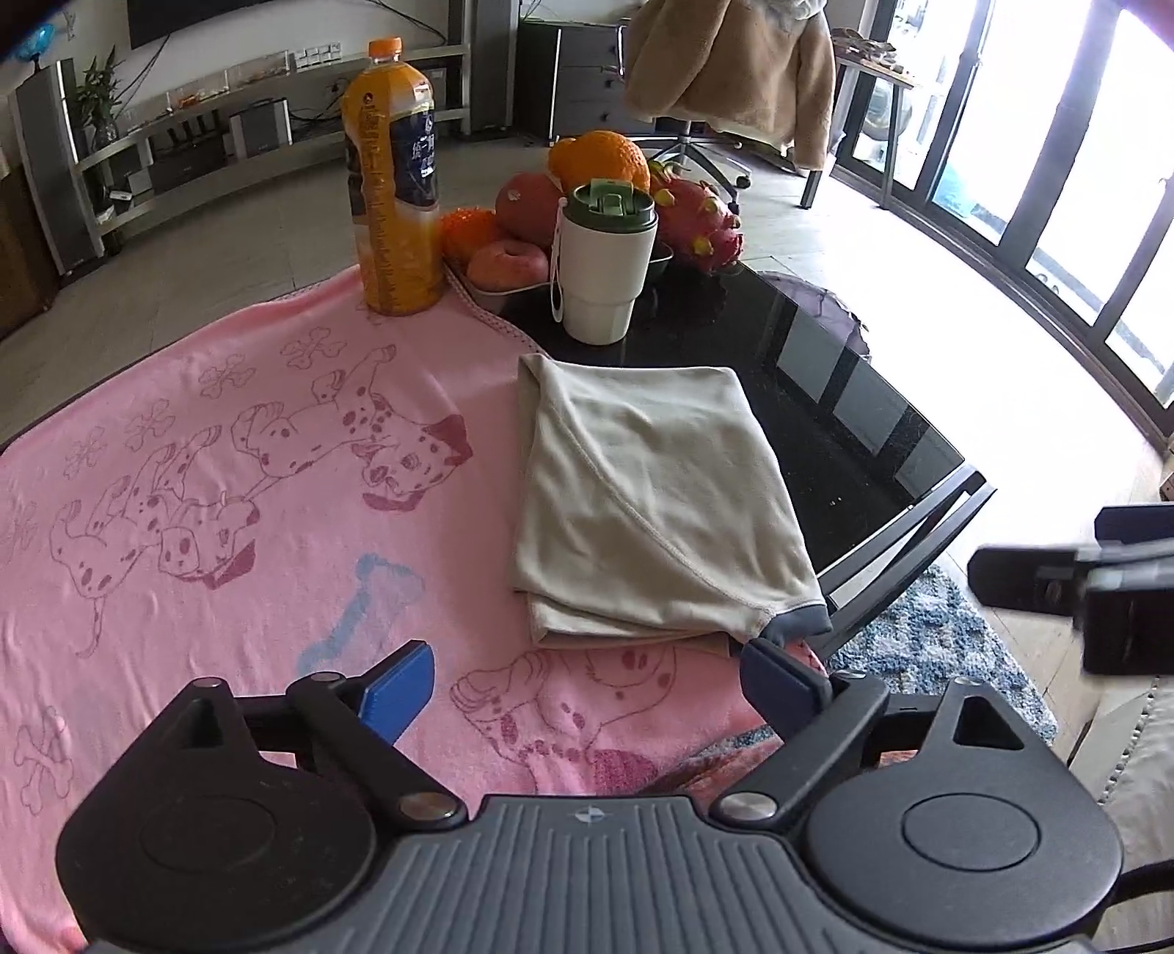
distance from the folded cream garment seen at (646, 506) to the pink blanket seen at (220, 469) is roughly 34.5 cm
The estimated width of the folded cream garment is 19.2 cm.
